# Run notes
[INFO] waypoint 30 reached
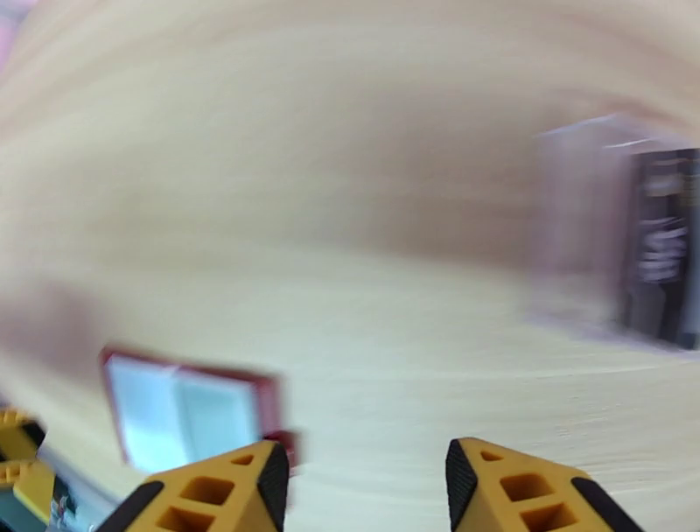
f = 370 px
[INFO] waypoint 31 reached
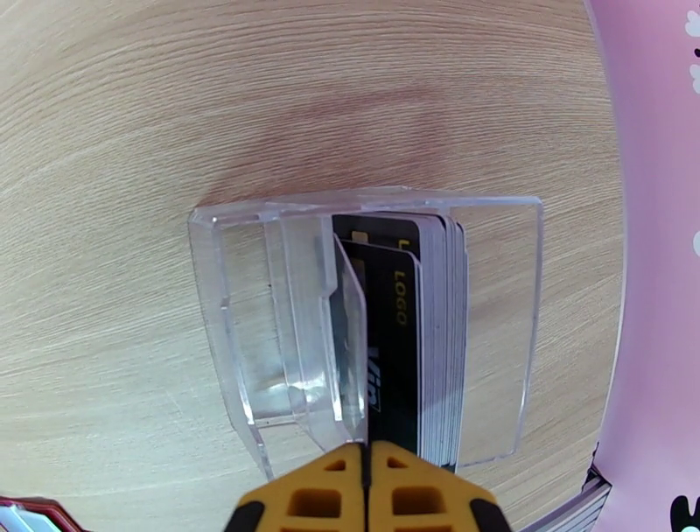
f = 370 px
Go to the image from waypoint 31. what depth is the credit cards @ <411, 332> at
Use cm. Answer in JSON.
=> {"result_cm": 9.8}
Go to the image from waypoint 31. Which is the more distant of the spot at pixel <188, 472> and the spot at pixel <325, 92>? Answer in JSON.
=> {"result": "spot at pixel <188, 472>"}
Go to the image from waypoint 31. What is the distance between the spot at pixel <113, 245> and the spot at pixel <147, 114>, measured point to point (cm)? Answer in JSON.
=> {"result_cm": 5.8}
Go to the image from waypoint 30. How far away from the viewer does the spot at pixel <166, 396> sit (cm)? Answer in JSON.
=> {"result_cm": 21.3}
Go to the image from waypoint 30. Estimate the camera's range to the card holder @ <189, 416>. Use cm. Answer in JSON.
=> {"result_cm": 20.9}
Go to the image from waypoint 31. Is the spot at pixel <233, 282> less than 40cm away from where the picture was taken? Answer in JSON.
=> {"result": true}
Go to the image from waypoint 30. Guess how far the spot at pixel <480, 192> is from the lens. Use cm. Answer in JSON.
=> {"result_cm": 18.4}
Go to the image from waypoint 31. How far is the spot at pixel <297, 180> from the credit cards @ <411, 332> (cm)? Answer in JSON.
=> {"result_cm": 8.2}
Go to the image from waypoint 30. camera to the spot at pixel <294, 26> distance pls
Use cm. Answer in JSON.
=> {"result_cm": 19.3}
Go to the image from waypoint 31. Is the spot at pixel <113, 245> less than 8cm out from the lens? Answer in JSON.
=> {"result": false}
